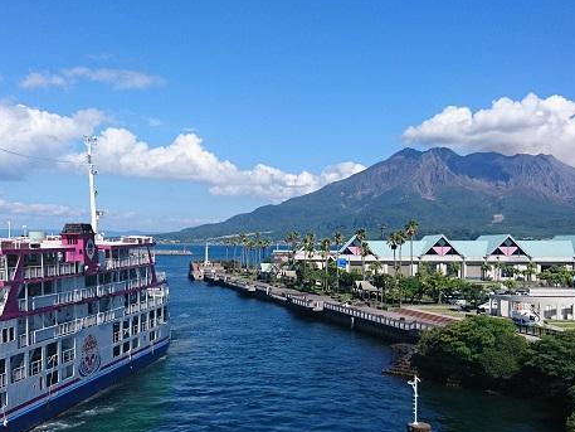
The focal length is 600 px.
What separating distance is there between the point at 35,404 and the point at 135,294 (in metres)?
18.1

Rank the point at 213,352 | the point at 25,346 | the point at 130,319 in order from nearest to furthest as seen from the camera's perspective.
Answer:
the point at 25,346
the point at 130,319
the point at 213,352

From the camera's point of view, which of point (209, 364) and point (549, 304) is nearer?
point (209, 364)

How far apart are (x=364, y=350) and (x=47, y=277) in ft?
132

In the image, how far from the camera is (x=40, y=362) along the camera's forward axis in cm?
4036

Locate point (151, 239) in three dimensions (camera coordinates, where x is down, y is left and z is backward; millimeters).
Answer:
(2493, 13708, -60762)

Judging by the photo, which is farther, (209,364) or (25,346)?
(209,364)

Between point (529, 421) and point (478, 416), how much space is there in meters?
3.37

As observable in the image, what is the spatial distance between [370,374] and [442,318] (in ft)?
73.3

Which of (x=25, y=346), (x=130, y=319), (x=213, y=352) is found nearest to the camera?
(x=25, y=346)

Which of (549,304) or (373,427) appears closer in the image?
(373,427)

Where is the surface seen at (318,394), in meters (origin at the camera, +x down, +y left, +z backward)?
(14.79, -2.59, -49.44)

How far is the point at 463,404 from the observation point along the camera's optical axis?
151 feet

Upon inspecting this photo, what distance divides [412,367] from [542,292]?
2810cm

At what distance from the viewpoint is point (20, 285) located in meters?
38.1

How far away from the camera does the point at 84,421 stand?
41.6 meters

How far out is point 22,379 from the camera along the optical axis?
37.9 meters

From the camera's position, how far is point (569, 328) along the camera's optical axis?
2589 inches

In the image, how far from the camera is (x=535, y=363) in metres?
47.0

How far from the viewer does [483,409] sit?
4466 centimetres

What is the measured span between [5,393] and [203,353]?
104 ft

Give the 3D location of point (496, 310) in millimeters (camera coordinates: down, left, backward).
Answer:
(11907, -26112, -75481)

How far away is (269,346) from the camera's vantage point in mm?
71674
